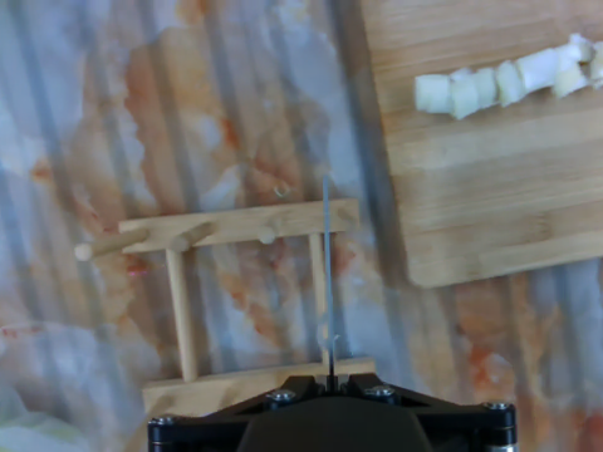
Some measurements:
The camera depth at the point at [465, 232] is 38 centimeters.
Along the camera's viewing axis, the point at [289, 275] is 40 centimeters out.
The depth of the point at [34, 88] is 39 centimeters.
Measured from the camera, the point at [67, 269] is 40 centimeters away.
Relative to the camera, the point at [57, 25] sits at a depth of 38 centimeters.
As the crow flies, the point at [289, 275] to the point at [465, 232] is 12 centimeters.
